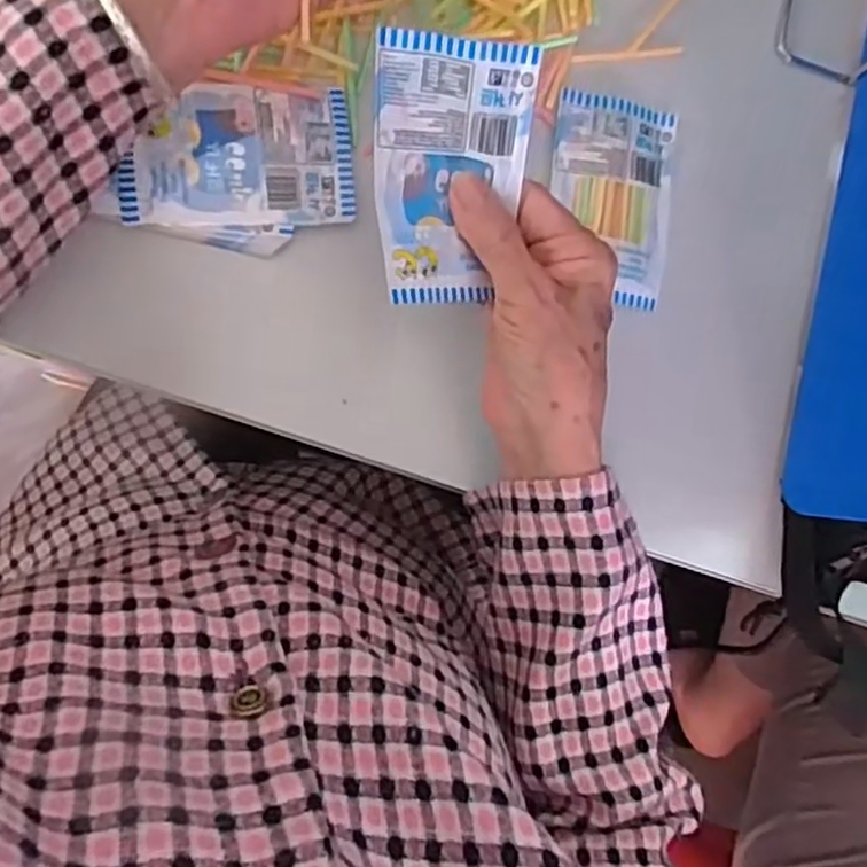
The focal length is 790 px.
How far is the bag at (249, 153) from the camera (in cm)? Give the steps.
Edge pixels: (114, 177), (354, 177)
Physical span ≈ 11.3 cm
Span in the image = 354 - 114 = 240 px
Depth = focal length * physical span / span in the image = 790 * 11.3 / 240 = 37.2 cm
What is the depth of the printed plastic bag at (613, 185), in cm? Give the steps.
Edge pixels: (635, 101), (617, 305)
Physical span ≈ 10.4 cm
Span in the image = sqrt((635 - 617)^2 + (305 - 101)^2) = 205 px
Depth = focal length * physical span / span in the image = 790 * 10.4 / 205 = 40.1 cm
